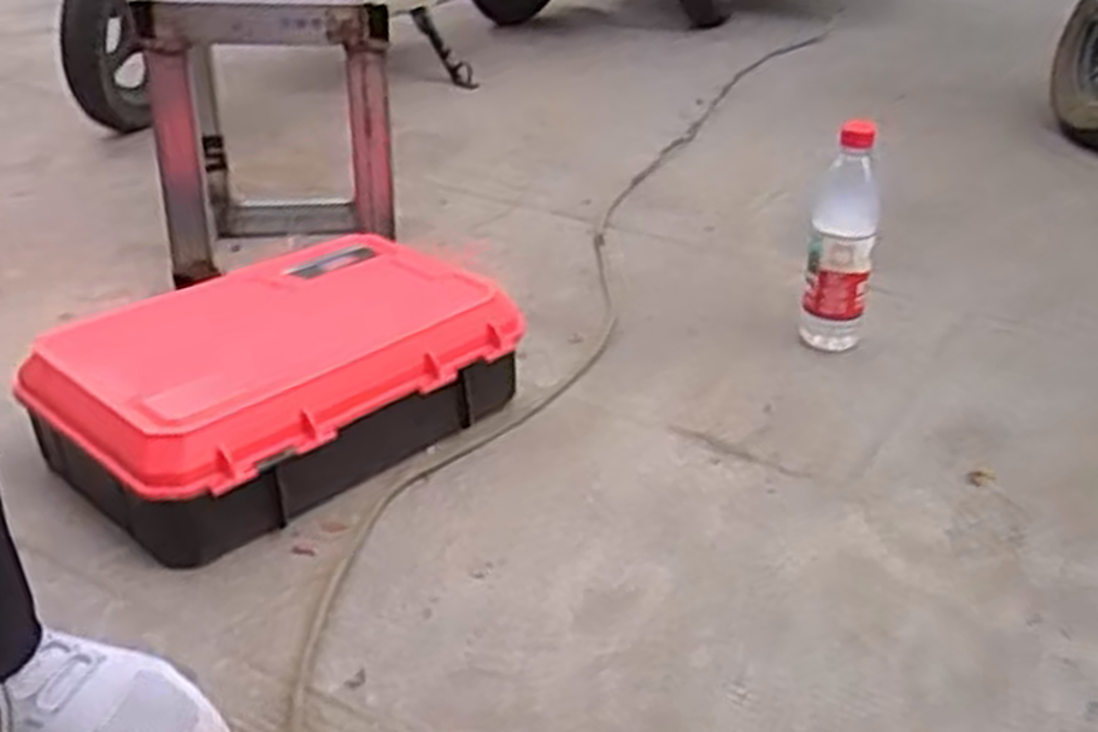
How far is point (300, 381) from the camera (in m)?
0.853
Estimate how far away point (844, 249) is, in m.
1.093
